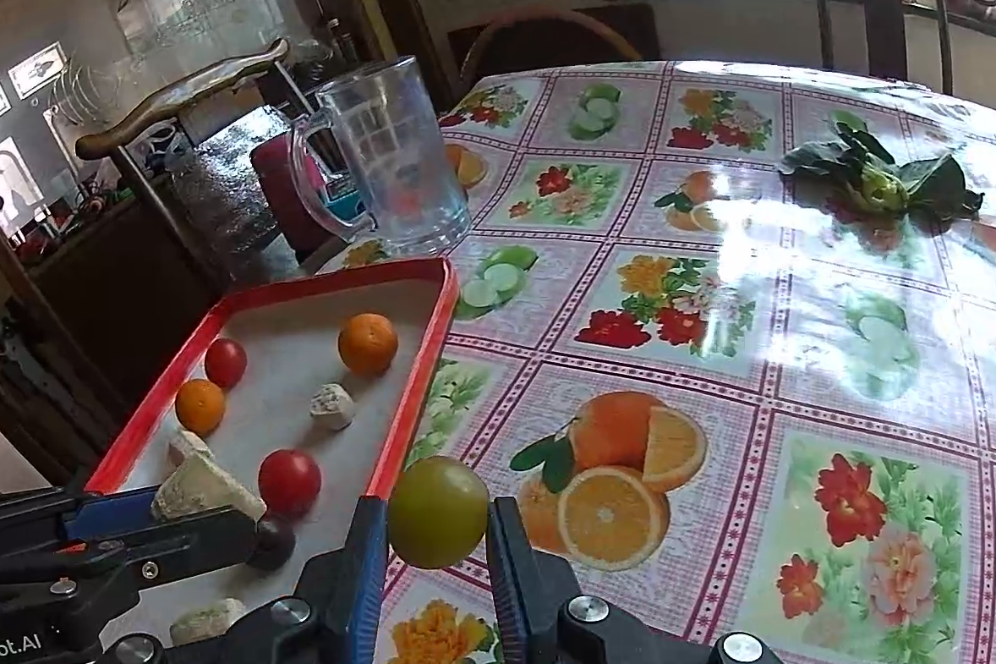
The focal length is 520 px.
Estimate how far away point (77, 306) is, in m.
1.011
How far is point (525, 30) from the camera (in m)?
1.504
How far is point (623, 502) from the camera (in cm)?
19.8
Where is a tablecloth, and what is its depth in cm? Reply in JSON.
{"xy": [801, 405], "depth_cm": 19.6}
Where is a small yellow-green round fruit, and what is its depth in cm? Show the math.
Pixel: (437, 511)
Edge pixels: (438, 455), (438, 568)
Size in pixels = 568 − 455 = 113 px
Physical size ≈ 2.8 cm
Distance from the camera = focal length × physical size ÷ size in pixels = 520 × 2.8 ÷ 113 = 12.9 cm
